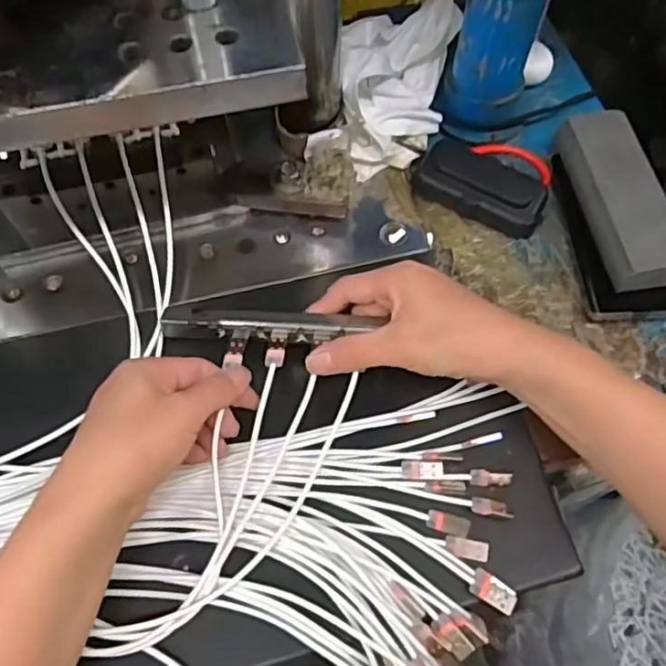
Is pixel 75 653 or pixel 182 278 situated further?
pixel 182 278

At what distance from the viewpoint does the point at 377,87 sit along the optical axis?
1.674ft

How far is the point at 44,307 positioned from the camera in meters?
0.480

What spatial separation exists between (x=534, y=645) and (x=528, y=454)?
2.148 ft

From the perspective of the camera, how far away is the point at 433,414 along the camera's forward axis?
42.3 centimetres

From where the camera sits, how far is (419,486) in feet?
1.331

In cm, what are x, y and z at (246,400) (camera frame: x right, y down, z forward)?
(-5.8, 4.5, 41.6)

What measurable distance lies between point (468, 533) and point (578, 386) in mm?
118

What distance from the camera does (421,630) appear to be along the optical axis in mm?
368

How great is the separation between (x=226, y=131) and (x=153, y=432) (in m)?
0.300

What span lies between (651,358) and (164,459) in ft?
1.153

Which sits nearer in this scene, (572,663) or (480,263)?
(480,263)

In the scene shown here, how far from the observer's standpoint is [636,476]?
0.359 metres

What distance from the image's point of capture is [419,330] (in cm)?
38.9

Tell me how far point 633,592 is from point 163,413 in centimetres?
85.2

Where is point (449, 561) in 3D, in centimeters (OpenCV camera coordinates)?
(7.3, 14.3, 38.6)

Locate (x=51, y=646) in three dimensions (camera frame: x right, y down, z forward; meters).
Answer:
(-0.135, 0.151, 0.301)

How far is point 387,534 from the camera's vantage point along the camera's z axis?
392 millimetres

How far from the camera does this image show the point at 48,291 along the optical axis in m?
0.481

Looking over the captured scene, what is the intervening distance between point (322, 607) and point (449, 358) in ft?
0.558

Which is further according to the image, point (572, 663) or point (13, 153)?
point (572, 663)

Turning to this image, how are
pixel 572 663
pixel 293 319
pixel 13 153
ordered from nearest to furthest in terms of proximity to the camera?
1. pixel 293 319
2. pixel 13 153
3. pixel 572 663

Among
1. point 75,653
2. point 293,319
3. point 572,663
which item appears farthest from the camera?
point 572,663
